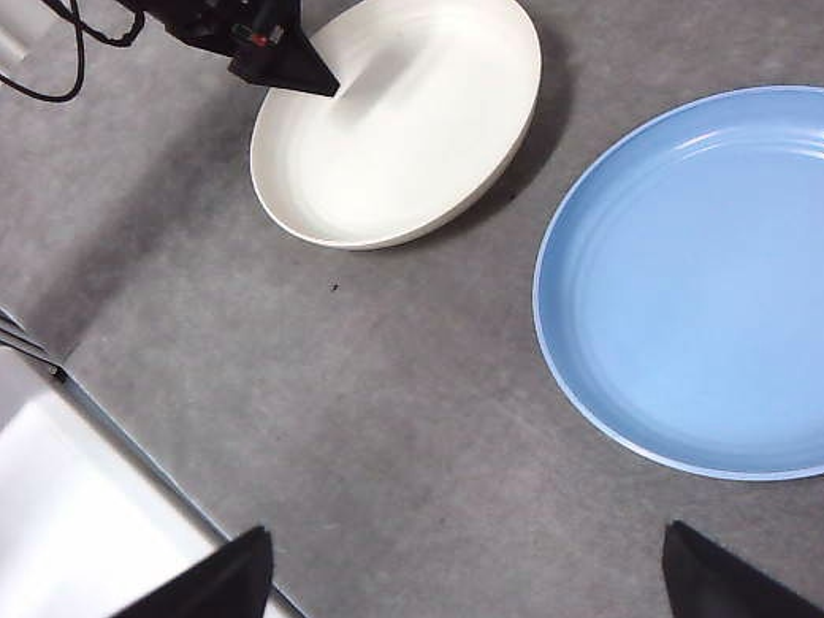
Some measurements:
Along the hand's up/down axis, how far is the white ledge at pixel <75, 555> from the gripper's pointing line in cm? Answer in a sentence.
In the gripper's frame, the white ledge at pixel <75, 555> sits relative to its pointing line, up or down, at 18.6 cm down.
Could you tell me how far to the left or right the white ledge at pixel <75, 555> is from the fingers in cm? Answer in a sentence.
Measured left/right from the fingertips, the white ledge at pixel <75, 555> sits 23.7 cm left.
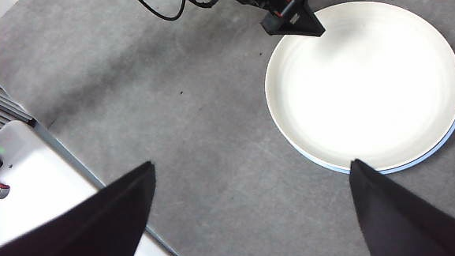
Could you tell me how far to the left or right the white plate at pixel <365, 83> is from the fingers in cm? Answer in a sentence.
Measured left/right from the fingertips, the white plate at pixel <365, 83> sits 13.1 cm right.
